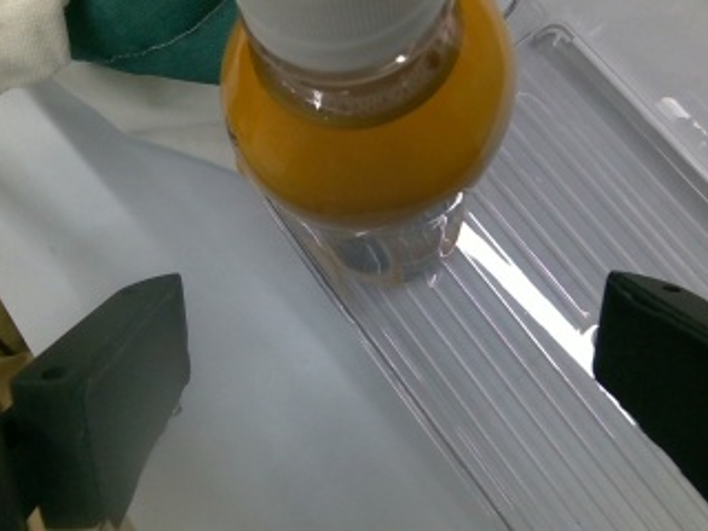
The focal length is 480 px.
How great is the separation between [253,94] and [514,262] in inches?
6.18

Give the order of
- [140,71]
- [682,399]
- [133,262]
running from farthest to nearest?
[133,262]
[140,71]
[682,399]

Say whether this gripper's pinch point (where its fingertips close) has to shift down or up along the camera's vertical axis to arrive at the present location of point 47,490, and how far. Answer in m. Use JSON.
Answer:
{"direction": "down", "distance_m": 0.024}

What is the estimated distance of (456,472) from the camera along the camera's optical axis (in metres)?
0.204

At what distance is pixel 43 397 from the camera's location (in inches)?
2.41

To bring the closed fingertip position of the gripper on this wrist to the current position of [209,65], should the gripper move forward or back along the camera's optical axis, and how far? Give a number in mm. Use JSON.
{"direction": "forward", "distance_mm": 40}

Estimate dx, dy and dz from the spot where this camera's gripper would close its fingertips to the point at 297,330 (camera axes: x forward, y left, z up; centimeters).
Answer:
(10.8, 3.3, -2.4)

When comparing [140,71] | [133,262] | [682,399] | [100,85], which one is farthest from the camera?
[133,262]

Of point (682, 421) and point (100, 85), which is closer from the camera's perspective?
point (682, 421)

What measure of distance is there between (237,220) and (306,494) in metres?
0.129

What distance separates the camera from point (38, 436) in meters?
0.063

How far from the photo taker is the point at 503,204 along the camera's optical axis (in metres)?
0.216

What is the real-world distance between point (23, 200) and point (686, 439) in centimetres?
28.9

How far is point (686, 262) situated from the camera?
204mm

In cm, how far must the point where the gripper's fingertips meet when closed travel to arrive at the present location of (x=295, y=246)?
11.9

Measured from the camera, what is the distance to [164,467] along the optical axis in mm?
220

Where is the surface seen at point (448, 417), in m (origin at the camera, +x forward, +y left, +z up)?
(0.207, -0.040, -0.065)

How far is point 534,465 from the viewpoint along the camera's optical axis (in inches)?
7.87

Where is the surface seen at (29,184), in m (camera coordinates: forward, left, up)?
(0.248, 0.170, 0.042)

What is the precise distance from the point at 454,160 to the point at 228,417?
17.6 centimetres

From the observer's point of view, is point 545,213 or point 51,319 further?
point 51,319

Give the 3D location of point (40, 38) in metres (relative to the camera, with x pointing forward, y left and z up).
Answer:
(0.134, 0.089, 0.065)

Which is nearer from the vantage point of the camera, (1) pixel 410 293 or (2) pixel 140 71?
(2) pixel 140 71

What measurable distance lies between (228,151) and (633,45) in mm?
191

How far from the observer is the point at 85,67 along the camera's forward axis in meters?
0.195

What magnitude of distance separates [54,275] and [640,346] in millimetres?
254

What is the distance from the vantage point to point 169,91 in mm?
186
